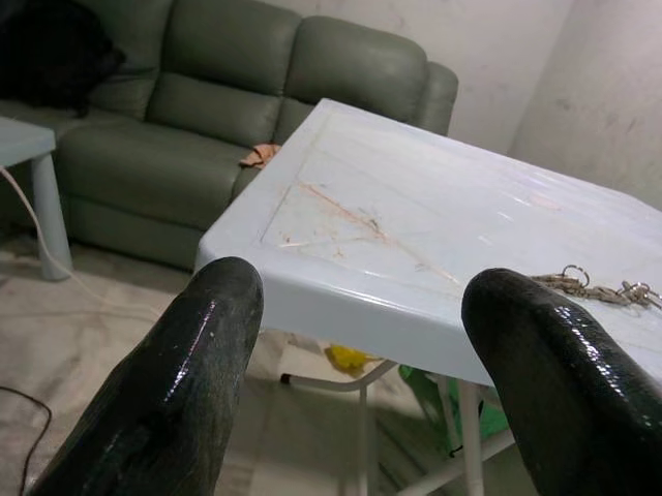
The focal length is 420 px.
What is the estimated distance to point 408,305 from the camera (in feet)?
0.891

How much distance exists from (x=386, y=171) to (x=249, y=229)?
1.002 feet

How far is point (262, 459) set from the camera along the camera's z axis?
952mm

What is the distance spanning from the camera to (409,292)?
28.1cm

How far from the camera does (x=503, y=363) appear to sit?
0.087m

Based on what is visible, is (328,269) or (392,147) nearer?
(328,269)

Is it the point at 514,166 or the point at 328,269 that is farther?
the point at 514,166

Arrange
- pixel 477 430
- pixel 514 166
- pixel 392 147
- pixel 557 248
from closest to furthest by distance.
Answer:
pixel 557 248 < pixel 477 430 < pixel 392 147 < pixel 514 166

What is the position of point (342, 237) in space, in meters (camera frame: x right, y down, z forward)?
(0.006, -0.008, 0.330)

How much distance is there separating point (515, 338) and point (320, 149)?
50.2 centimetres

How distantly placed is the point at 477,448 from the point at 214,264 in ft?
2.071

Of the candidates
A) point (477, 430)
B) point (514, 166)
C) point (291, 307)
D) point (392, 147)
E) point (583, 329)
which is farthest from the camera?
point (514, 166)

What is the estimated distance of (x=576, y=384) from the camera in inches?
2.49

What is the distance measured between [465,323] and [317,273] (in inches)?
6.81

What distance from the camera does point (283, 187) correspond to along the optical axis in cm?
38.8

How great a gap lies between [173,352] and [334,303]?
0.691 feet

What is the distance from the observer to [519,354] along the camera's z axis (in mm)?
80

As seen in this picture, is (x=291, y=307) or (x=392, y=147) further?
(x=392, y=147)

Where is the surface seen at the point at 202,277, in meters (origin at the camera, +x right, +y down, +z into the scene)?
(-0.028, 0.006, 0.088)

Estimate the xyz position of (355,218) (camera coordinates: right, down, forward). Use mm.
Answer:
(18, -25, 371)

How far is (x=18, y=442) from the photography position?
2.806 feet

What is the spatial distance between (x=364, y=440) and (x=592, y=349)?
3.413 ft

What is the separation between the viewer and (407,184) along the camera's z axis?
52.8 centimetres
